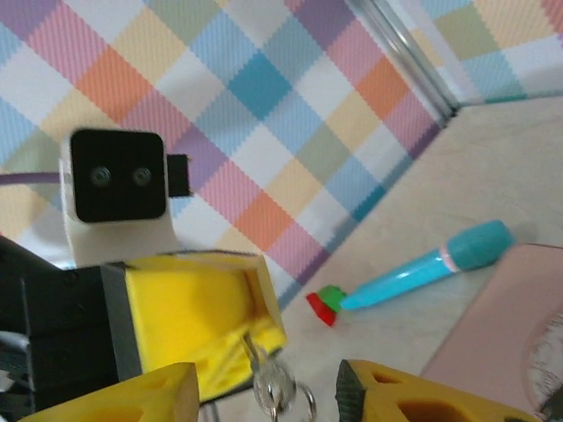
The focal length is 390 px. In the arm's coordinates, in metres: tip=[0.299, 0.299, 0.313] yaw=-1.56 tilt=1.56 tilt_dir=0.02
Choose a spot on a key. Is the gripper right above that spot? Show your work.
Key: pixel (251, 348)
Going straight down, the gripper lands: below the image
Gap right in the image ≈ -0.007 m
Gap up in the image ≈ 0.016 m
Image right, in the arm's axes = (cos(yaw), sin(yaw)) = (cos(-1.56), sin(-1.56)) = (0.011, -1.000)
Image up, in the arm's axes = (-sin(yaw), cos(yaw)) = (1.000, 0.011)
Move = gap right * image right + gap up * image up = -0.007 * (0.011, -1.000) + 0.016 * (1.000, 0.011) = (0.016, 0.007) m
New position = tip + move = (0.299, 0.299) + (0.016, 0.007) = (0.315, 0.306) m
Length of the move = sqrt(0.016^2 + 0.007^2) = 0.017 m
Lined up (within 0.02 m)? 0.017 < 0.02, so yes
